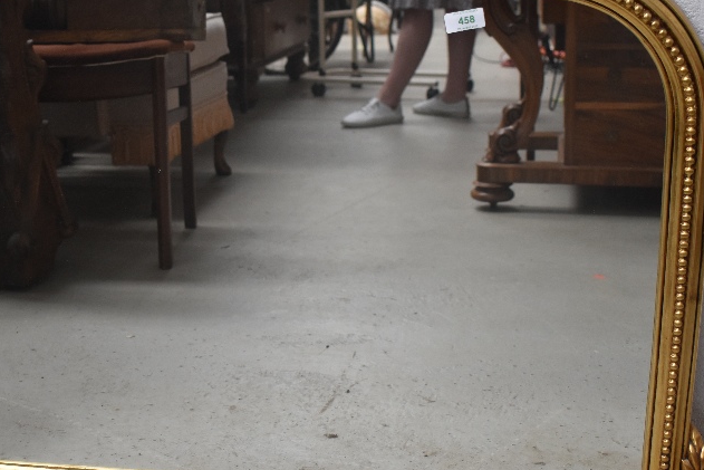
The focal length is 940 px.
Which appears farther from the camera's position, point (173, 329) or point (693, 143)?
point (173, 329)

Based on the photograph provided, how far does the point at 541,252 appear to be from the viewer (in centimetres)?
114

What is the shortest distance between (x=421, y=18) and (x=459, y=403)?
0.46 metres

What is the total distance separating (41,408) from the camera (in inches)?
48.9

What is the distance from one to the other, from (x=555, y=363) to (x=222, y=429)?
1.40 ft

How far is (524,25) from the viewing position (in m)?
1.04

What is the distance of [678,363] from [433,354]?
0.92 feet

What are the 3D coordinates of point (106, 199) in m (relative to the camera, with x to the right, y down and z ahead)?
(-0.31, -0.04, 1.15)

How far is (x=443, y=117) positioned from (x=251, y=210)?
0.86 ft

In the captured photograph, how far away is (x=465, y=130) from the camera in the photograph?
1136mm

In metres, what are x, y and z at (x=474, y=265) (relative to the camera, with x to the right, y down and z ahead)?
(0.15, 0.04, 1.15)

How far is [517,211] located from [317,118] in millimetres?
266

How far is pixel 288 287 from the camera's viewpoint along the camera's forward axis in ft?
3.84

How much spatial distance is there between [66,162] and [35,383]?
12.0 inches

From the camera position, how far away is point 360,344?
3.82 ft

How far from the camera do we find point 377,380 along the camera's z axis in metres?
1.17

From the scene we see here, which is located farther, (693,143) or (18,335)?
(18,335)

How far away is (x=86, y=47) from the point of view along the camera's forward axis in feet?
3.61

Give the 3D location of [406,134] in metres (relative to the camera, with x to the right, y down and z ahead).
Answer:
(0.07, -0.12, 1.15)

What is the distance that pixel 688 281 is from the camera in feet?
3.50
